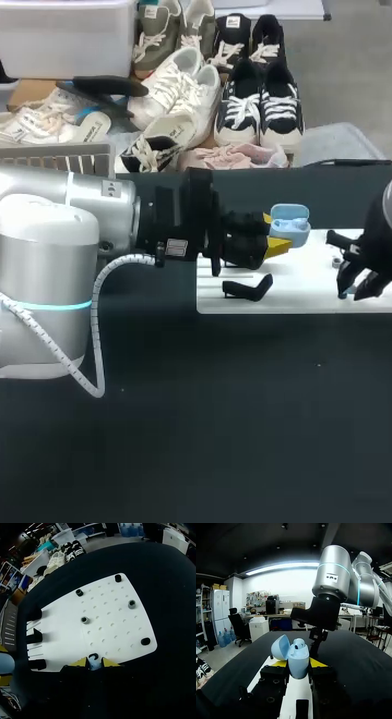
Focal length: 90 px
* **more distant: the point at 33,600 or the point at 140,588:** The point at 33,600
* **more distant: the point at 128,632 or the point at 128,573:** The point at 128,573
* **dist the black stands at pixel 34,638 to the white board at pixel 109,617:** 6.3in
